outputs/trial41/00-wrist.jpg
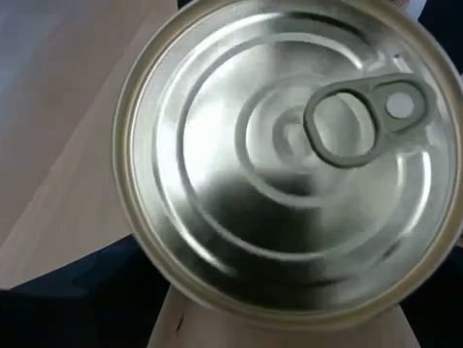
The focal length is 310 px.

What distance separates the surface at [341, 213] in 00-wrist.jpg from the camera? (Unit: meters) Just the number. 0.070
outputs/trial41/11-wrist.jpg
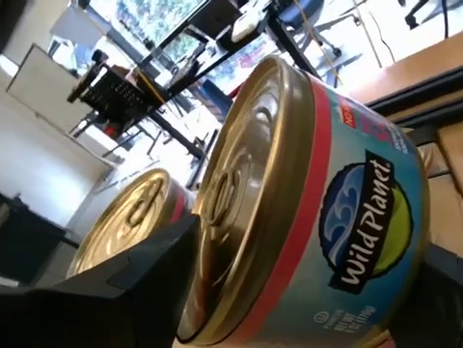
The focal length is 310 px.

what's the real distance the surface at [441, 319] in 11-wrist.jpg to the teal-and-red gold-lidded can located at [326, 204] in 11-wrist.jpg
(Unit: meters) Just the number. 0.036
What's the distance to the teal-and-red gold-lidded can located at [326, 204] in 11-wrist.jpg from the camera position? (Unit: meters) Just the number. 0.068
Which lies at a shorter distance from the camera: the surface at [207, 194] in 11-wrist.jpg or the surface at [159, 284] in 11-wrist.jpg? surface at [159, 284] in 11-wrist.jpg
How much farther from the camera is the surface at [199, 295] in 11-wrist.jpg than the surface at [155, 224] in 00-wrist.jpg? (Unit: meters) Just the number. 0.021
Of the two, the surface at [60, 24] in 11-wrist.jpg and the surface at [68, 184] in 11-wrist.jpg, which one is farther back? surface at [68, 184] in 11-wrist.jpg
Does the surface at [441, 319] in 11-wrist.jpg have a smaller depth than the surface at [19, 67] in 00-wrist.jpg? yes
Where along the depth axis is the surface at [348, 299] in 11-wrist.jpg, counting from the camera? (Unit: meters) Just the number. 0.071
